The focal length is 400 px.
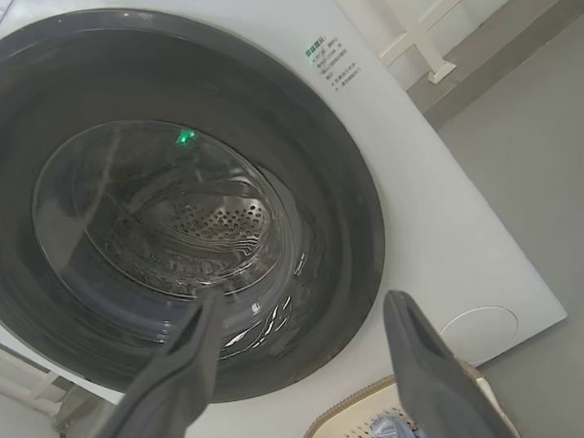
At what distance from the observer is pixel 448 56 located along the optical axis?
1.33 metres

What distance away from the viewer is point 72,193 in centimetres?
45.9

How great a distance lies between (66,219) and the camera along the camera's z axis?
475 millimetres

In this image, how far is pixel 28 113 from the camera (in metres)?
0.37

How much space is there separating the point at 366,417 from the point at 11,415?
1.83 metres

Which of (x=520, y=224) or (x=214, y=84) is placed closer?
(x=214, y=84)

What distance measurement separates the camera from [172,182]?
0.47 meters

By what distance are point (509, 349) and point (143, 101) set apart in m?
0.58

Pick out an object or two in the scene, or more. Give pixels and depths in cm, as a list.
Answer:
- door (7, 72): 34.6 cm

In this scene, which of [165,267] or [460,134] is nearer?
[165,267]

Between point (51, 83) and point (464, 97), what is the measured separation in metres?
1.09

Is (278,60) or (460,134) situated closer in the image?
(278,60)

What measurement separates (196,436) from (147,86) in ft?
1.81

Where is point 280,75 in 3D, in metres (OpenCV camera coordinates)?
(-0.010, -0.117, 0.348)

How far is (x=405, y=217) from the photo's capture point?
45.2 centimetres

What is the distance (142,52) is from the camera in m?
0.34

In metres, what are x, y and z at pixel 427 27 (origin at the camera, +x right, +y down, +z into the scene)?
(0.376, -0.535, 1.196)

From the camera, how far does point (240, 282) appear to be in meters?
0.54
